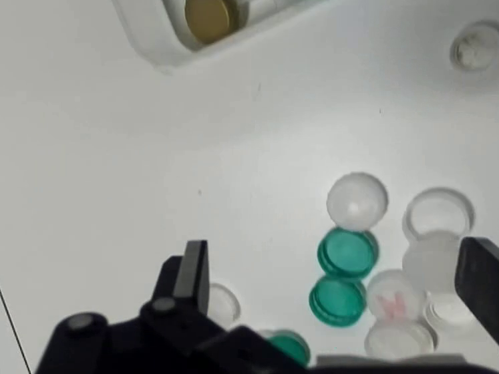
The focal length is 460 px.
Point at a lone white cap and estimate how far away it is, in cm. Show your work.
Location: (479, 45)
Edge pixels: (479, 21), (479, 71)
Span in pixels = 71 - 21 = 50 px
Actual span ~ 2.7 cm
Depth = focal length * actual span / span in pixels = 460 * 2.7 / 50 = 24.8 cm
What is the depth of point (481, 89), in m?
0.27
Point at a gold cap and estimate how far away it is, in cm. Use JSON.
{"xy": [210, 13], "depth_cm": 29.7}
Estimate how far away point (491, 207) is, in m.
0.28
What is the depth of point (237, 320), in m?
0.39
